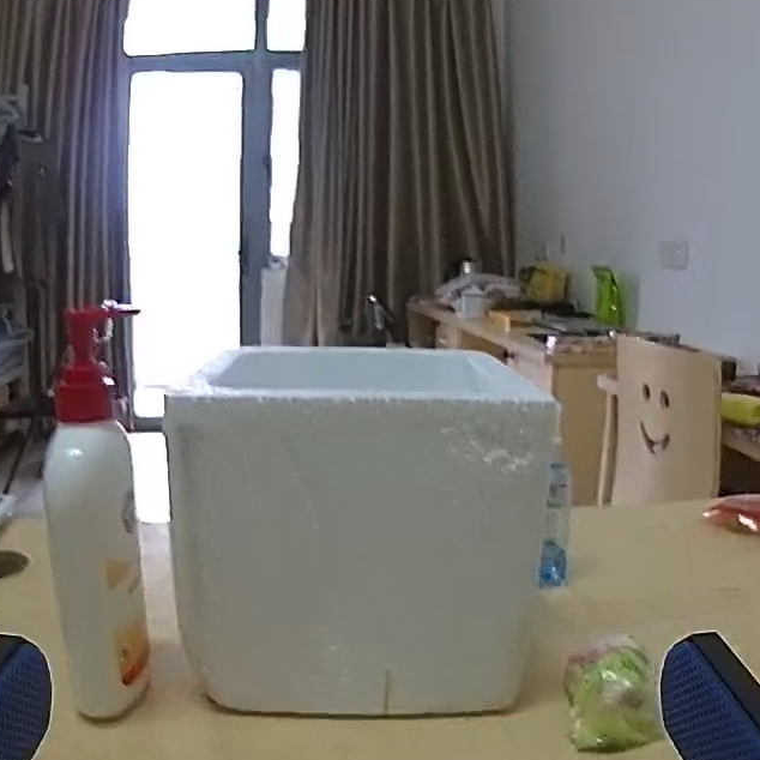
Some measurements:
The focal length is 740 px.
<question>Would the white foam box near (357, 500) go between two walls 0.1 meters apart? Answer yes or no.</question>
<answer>no</answer>
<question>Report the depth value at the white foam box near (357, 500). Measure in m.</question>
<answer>0.321 meters</answer>
